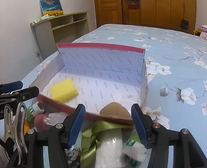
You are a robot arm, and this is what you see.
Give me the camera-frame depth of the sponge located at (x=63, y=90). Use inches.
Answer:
It's roughly 9.4 inches from the lens.
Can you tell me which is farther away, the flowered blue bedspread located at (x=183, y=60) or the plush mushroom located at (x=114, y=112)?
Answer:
The flowered blue bedspread.
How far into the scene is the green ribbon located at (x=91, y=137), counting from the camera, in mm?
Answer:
Close to 154 millimeters.
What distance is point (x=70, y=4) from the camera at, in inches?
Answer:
The depth is 66.3 inches.
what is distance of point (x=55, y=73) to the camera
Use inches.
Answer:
I'd estimate 12.8 inches.
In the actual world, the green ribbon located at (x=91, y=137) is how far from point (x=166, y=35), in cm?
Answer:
It comes to 97.6 centimeters.
